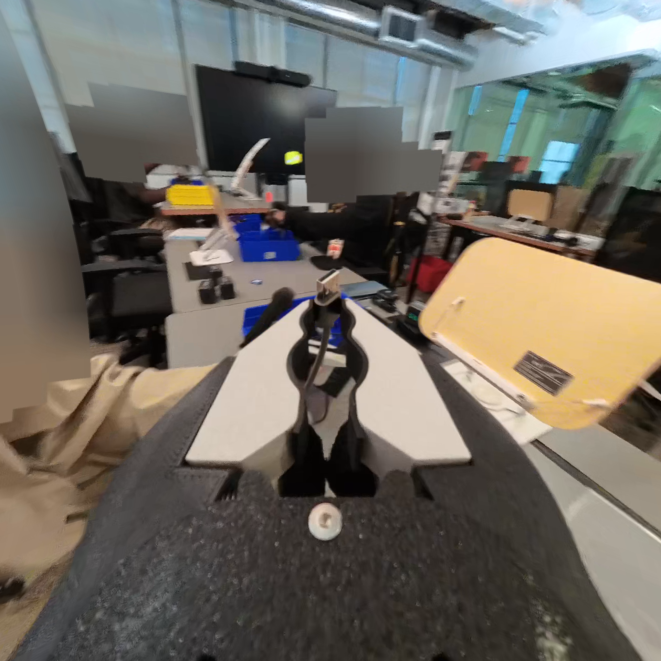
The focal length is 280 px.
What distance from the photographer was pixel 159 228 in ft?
6.31

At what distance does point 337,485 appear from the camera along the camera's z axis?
1.376 ft

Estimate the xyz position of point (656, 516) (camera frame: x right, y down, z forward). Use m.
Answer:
(0.488, 0.279, 0.415)

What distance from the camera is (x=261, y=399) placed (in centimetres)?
7.9

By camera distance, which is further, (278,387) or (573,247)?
(573,247)

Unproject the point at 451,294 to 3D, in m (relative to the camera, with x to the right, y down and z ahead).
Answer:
(0.257, -0.077, 0.591)

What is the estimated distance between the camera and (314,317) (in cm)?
13.3

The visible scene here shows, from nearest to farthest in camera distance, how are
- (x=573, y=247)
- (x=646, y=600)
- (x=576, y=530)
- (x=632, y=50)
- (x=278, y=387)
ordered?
(x=278, y=387)
(x=646, y=600)
(x=576, y=530)
(x=573, y=247)
(x=632, y=50)

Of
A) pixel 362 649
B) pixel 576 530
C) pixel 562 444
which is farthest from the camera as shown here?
pixel 562 444

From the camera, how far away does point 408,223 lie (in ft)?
5.08

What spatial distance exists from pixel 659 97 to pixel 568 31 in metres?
1.60

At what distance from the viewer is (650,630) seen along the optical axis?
0.31m

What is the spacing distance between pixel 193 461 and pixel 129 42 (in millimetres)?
5692

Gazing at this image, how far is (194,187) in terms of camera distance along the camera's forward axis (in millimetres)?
1907

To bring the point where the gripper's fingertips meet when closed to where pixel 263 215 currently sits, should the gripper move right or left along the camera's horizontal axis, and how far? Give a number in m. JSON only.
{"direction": "left", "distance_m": 0.487}

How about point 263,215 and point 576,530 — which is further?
point 263,215

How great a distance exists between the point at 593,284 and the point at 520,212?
2.64m

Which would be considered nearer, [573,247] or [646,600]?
[646,600]

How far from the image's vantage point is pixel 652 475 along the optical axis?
47.4 cm

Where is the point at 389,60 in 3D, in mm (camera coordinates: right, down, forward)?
(1030, -4745, 4866)

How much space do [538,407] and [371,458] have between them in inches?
18.87

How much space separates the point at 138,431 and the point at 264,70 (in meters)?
4.07

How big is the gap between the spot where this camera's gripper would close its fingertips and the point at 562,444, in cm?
61.2

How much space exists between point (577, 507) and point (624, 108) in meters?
6.49

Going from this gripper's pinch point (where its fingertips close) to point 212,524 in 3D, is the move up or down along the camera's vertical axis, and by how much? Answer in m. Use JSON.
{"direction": "down", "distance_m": 0.049}

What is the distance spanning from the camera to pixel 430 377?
86mm

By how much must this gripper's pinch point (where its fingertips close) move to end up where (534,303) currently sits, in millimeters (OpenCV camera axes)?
(346, -30, 316)
